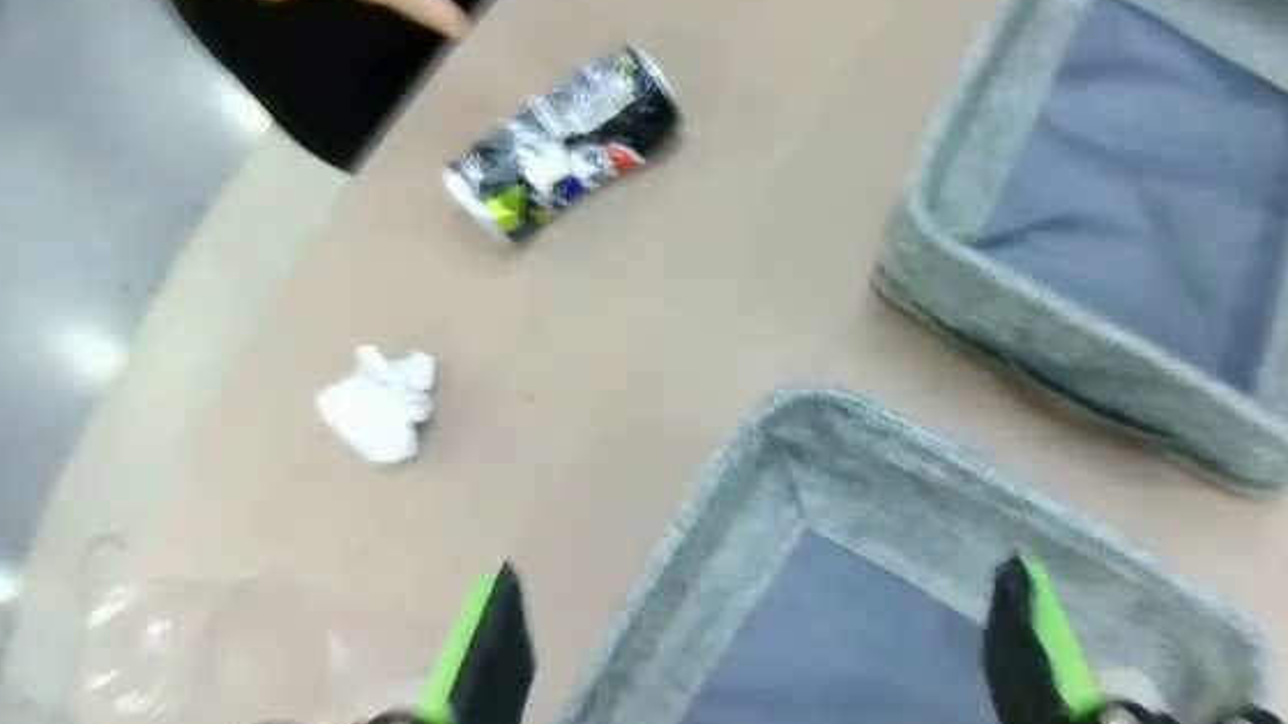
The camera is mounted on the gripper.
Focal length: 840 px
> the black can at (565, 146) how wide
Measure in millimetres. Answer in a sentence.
For the black can at (565, 146), the width is 53 mm.
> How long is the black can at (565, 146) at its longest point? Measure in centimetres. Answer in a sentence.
The real-world length of the black can at (565, 146) comes to approximately 11.3 cm.
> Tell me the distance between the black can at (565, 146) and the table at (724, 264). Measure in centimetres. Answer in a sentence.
The segment joining the black can at (565, 146) and the table at (724, 264) has a length of 9.6 cm.
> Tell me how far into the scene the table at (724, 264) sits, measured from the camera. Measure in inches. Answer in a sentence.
The table at (724, 264) has a depth from the camera of 15.7 in.
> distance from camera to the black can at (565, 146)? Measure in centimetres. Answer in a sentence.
The distance between the lens and the black can at (565, 146) is 39.1 cm.
